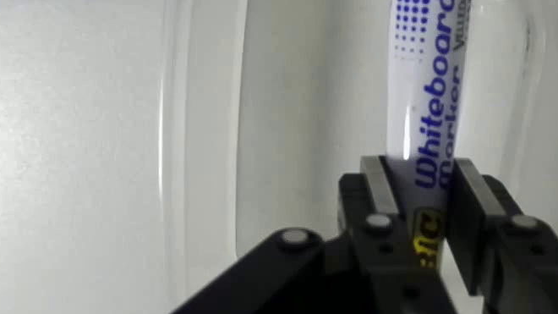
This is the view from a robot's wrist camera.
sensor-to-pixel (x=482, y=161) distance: 248 millimetres
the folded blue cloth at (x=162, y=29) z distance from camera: folded blue cloth not visible
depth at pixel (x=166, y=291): 296 millimetres
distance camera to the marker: 144 millimetres
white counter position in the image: (x=51, y=160)
